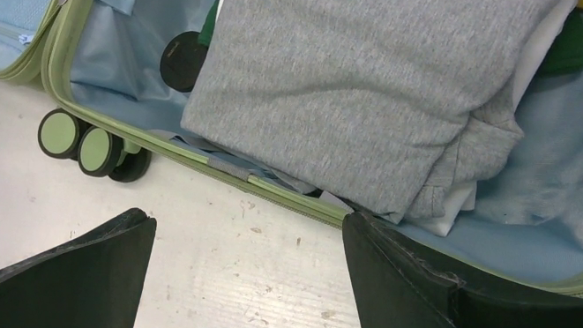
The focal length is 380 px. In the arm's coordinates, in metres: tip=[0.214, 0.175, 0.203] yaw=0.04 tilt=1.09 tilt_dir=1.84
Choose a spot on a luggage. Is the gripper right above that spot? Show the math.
Luggage: at (543, 235)
Going straight down, the gripper lands at: (341, 226)
Error right in the picture ≈ 0.134 m
Error up in the picture ≈ -0.008 m
Picture right, in the arm's axes = (cos(yaw), sin(yaw)) = (cos(0.04), sin(0.04)) = (0.999, 0.040)
Picture up, in the arm's axes = (-sin(yaw), cos(yaw)) = (-0.040, 0.999)
Move = error right × picture right + error up × picture up = 0.134 × (0.999, 0.040) + (-0.008) × (-0.040, 0.999) = (0.134, -0.003) m
Goal = tip + move = (0.214, 0.175) + (0.134, -0.003) = (0.348, 0.172) m
Distance to move = √(0.134² + (-0.003)²) = 0.134 m
Lined up (within 0.02 m)? 0.134 ≥ 0.02, so no
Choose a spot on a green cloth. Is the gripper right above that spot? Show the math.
Green cloth: at (564, 62)
Going straight down, the gripper lands at: (341, 226)
Error right in the picture ≈ 0.165 m
Error up in the picture ≈ 0.112 m
Picture right, in the arm's axes = (cos(yaw), sin(yaw)) = (cos(0.04), sin(0.04)) = (0.999, 0.040)
Picture up, in the arm's axes = (-sin(yaw), cos(yaw)) = (-0.040, 0.999)
Move = error right × picture right + error up × picture up = 0.165 × (0.999, 0.040) + 0.112 × (-0.040, 0.999) = (0.160, 0.118) m
Goal = tip + move = (0.214, 0.175) + (0.160, 0.118) = (0.374, 0.293) m
Distance to move = √(0.160² + 0.118²) = 0.199 m
Lined up (within 0.02 m)? 0.199 ≥ 0.02, so no
